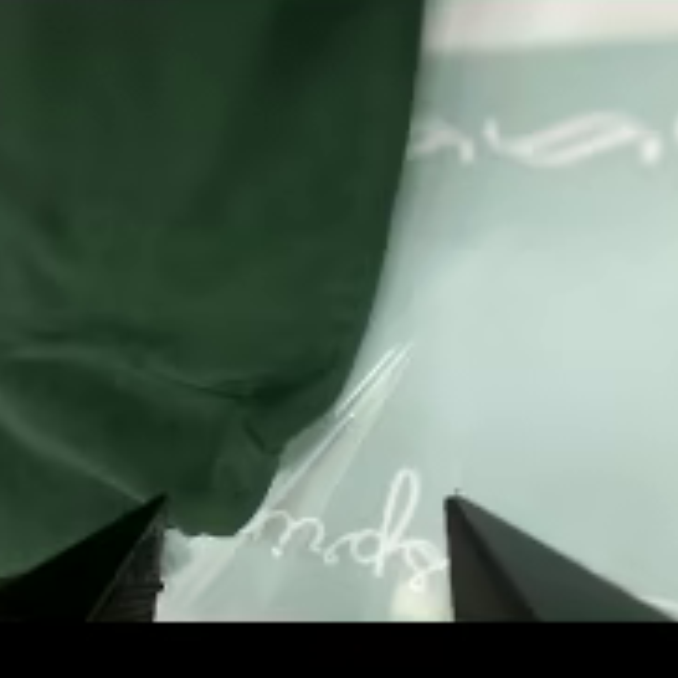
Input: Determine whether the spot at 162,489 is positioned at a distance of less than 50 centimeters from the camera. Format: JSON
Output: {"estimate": true}
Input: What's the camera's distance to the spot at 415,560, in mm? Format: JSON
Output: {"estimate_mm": 233}
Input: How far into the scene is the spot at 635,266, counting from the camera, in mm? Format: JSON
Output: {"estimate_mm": 164}
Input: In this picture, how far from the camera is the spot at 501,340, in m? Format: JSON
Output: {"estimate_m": 0.186}
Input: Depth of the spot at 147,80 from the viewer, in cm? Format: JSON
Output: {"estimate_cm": 19.4}
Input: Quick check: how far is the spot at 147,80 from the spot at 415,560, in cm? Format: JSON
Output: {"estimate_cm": 14.1}
